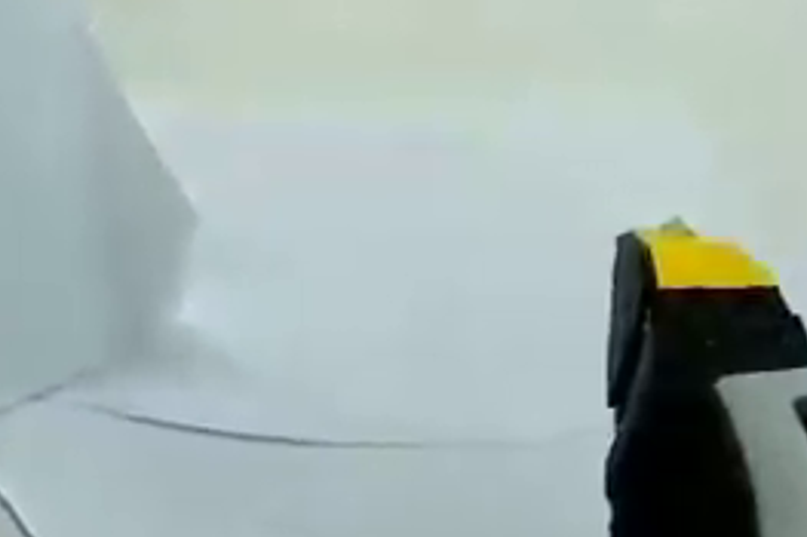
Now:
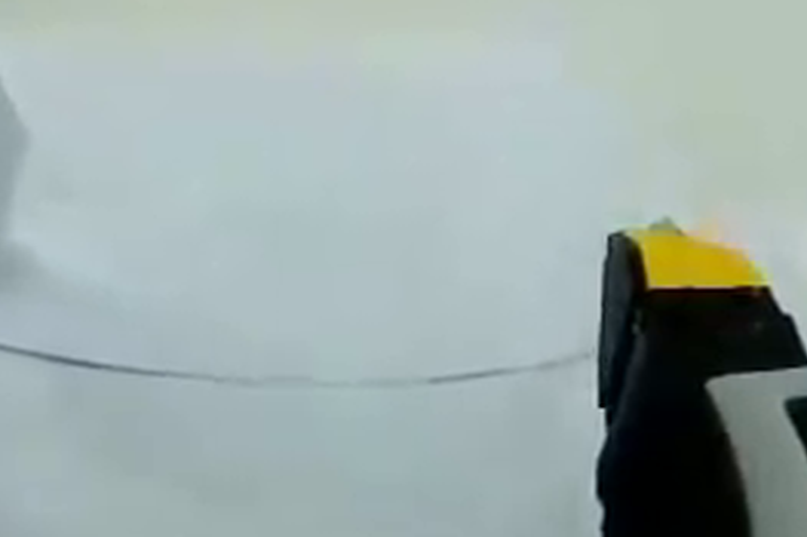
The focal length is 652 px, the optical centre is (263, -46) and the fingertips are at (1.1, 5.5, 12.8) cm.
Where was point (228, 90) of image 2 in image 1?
[366, 156]
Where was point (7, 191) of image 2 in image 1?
[173, 271]
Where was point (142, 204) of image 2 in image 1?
[299, 276]
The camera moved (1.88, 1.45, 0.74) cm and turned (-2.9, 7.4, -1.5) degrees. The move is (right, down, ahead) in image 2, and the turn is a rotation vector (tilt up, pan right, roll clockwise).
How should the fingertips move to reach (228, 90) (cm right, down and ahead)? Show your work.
Match in image 1: (366, 156)
Lens distortion: too large to triangulate
Depth ≈ 27.5 cm
Right of the camera ≈ -1.5 cm
Down from the camera ≈ 5.9 cm
Offset = (right, down, depth) − fingertips = (-1.5, 5.9, 27.5) − (1.1, 5.5, 12.8) = (-2.6, 0.4, 14.7) cm
Would closing now pinch that exact spot? no
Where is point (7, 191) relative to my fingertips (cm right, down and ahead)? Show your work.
Match in image 1: (173, 271)
Lens distortion: too large to triangulate
Depth ≈ 16.3 cm
Right of the camera ≈ -7.1 cm
Down from the camera ≈ 6.6 cm
Offset = (right, down, depth) − fingertips = (-7.1, 6.6, 16.3) − (1.1, 5.5, 12.8) = (-8.2, 1.1, 3.5) cm
Would closing now pinch that exact spot? no
